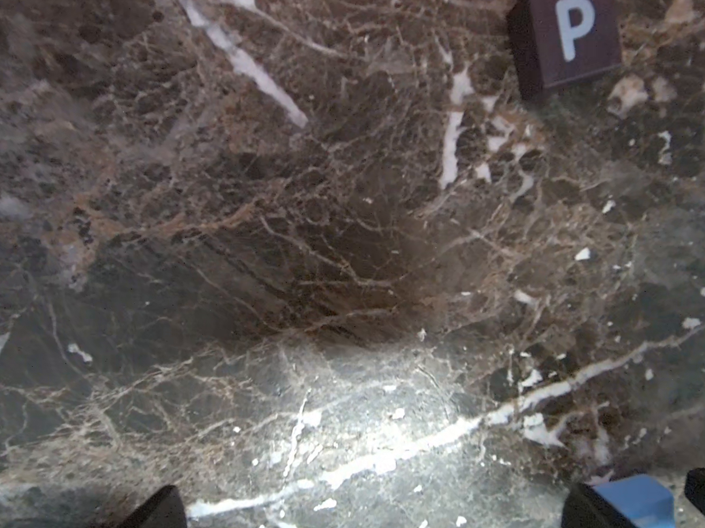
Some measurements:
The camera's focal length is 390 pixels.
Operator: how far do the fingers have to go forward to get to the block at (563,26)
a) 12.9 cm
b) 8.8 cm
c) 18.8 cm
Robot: b) 8.8 cm
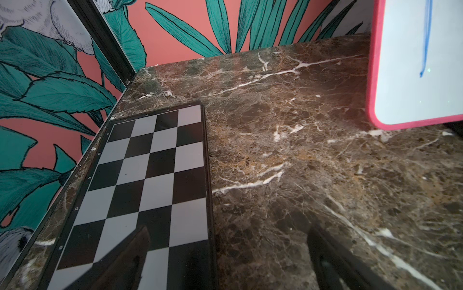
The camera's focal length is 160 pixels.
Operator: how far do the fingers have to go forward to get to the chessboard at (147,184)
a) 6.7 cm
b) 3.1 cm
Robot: a) 6.7 cm
